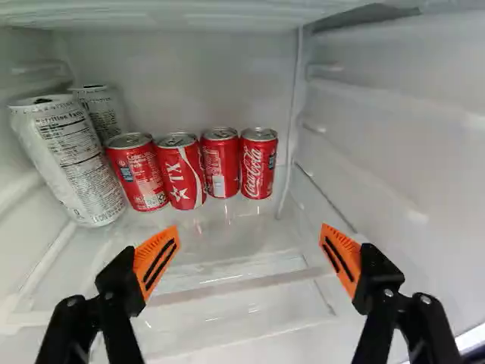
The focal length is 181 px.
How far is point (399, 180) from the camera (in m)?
0.182
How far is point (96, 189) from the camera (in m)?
0.219
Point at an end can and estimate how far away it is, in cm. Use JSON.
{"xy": [260, 164], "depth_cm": 26.1}
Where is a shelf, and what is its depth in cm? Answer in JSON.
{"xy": [220, 265], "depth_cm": 39.1}
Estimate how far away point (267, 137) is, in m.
0.254
